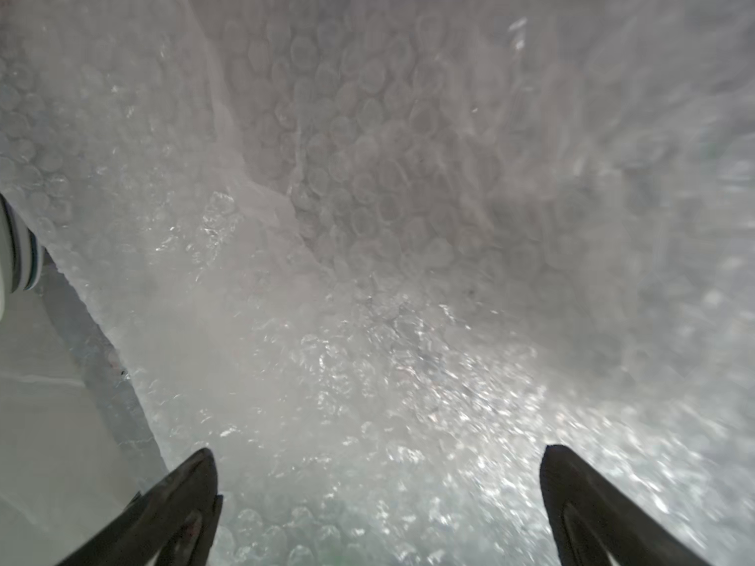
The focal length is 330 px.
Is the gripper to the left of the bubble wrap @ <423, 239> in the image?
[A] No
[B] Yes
B
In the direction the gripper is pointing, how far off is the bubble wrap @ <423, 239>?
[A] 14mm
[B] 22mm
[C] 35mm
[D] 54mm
D
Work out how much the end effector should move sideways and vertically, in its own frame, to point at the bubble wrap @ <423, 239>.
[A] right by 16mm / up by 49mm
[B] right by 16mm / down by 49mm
A
